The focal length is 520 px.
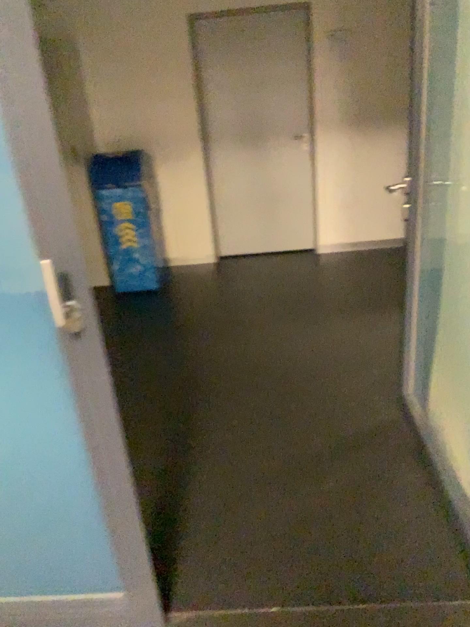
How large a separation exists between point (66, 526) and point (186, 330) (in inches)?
83.5

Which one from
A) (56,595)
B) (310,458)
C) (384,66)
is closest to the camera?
(56,595)

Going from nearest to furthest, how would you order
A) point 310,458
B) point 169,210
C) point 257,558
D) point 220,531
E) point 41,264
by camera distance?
1. point 41,264
2. point 257,558
3. point 220,531
4. point 310,458
5. point 169,210

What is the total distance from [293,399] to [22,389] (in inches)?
62.7

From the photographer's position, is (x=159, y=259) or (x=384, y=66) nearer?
(x=384, y=66)

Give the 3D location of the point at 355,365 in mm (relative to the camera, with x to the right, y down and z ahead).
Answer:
(666, 320, 2879)

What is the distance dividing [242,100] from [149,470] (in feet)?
11.0

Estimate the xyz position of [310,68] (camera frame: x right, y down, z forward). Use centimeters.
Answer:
(63, -193, 426)

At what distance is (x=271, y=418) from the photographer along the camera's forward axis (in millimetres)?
2484

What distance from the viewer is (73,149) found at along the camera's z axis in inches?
161

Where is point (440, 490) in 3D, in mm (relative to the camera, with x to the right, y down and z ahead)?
(765, 677, 1937)

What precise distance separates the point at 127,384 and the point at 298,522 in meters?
1.37

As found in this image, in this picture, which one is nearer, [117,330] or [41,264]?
[41,264]

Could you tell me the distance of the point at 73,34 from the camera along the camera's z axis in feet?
13.3

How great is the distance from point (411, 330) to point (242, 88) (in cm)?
307

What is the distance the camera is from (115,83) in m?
4.30

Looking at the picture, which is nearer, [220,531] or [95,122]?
[220,531]

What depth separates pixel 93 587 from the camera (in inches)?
65.0

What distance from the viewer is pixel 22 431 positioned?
131cm

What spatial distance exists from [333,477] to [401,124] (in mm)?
3365

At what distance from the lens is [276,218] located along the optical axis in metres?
4.87

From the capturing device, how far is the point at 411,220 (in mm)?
2002

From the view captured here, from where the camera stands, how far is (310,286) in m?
4.07
